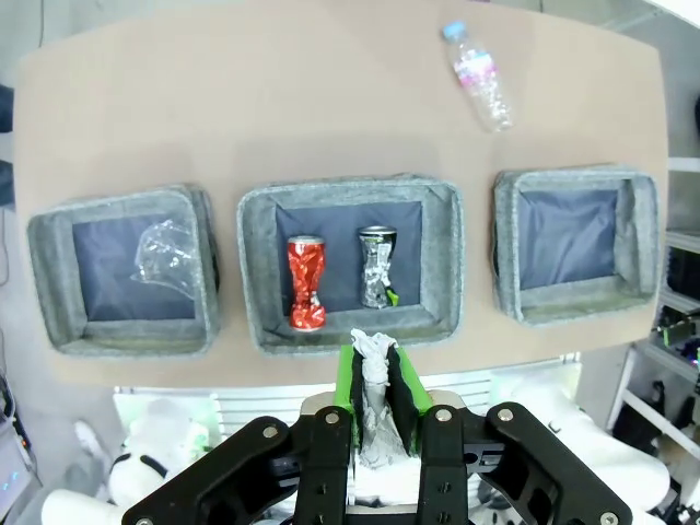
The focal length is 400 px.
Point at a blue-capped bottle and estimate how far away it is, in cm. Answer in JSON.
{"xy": [480, 80], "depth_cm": 48.9}
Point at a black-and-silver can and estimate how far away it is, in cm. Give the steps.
Location: (377, 268)
Edges: (377, 225), (379, 307)
Apparent span = sqrt((379 - 377)**2 + (307 - 225)**2) = 82 px
True span ~ 11.3 cm
Distance from the camera = focal length * true span / apparent span = 400 * 11.3 / 82 = 55.1 cm
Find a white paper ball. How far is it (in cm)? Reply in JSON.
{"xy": [375, 405], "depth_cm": 13.7}
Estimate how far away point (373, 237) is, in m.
0.52
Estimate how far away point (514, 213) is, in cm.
50.7
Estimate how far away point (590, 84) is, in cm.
54.1
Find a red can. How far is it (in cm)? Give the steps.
Location: (305, 282)
Edges: (306, 236), (306, 330)
Apparent span = 330 - 236 = 94 px
True span ~ 12.7 cm
Distance from the camera = focal length * true span / apparent span = 400 * 12.7 / 94 = 54.0 cm
